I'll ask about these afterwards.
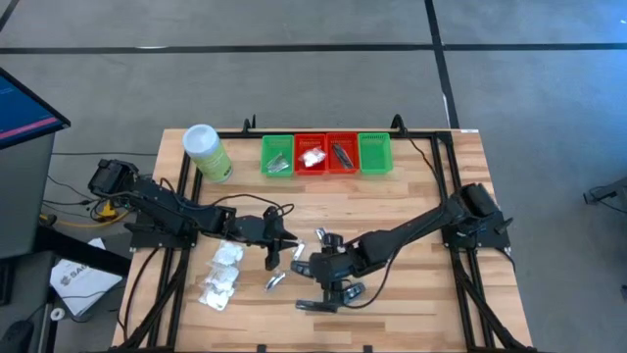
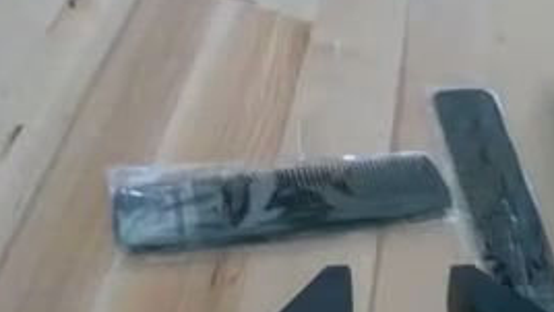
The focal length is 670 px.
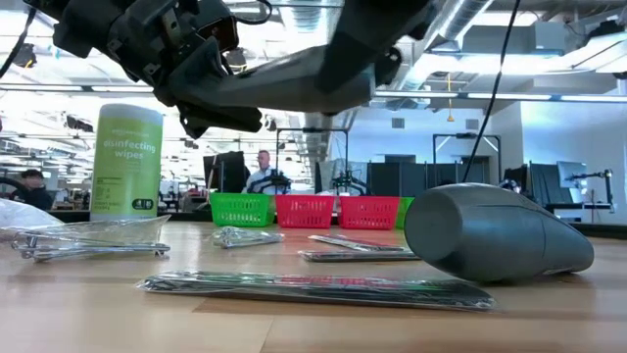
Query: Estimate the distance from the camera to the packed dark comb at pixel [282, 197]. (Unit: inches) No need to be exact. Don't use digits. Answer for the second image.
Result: Ten inches
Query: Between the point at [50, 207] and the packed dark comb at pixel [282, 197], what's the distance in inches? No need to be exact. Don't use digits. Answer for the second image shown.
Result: Three inches
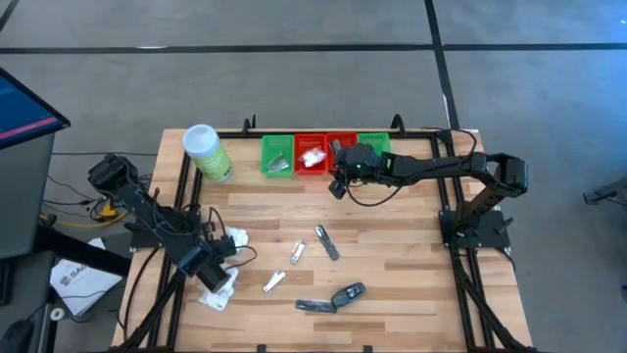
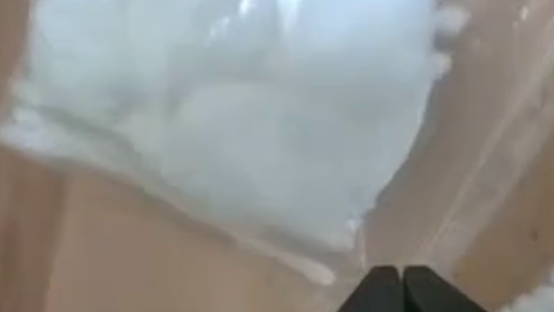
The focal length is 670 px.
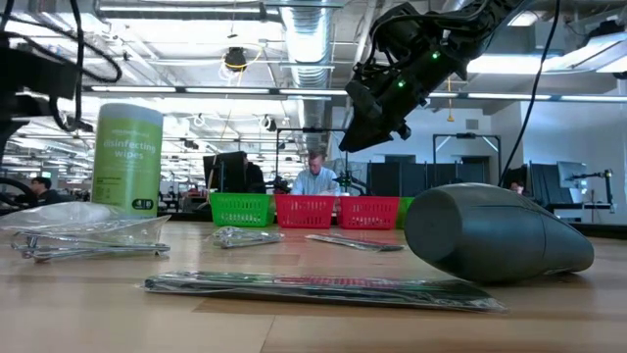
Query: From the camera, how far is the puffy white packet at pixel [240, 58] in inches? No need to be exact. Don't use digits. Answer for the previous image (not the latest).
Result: Five inches
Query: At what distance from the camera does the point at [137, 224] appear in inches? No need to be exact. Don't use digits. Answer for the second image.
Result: Nine inches
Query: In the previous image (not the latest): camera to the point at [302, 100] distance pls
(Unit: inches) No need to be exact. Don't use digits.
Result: Five inches
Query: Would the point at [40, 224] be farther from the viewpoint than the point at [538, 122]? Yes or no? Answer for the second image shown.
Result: No
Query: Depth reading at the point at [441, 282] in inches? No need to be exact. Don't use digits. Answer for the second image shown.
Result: Ten inches
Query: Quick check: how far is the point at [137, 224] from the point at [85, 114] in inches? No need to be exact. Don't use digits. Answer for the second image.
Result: Two inches
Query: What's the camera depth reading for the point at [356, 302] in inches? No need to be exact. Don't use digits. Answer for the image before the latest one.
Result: Three inches
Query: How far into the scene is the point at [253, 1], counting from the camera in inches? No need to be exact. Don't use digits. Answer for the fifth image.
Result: Five inches
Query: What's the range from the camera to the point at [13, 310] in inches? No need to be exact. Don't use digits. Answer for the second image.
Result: Eight inches
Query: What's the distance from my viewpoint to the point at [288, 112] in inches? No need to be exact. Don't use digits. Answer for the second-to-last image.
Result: Five inches
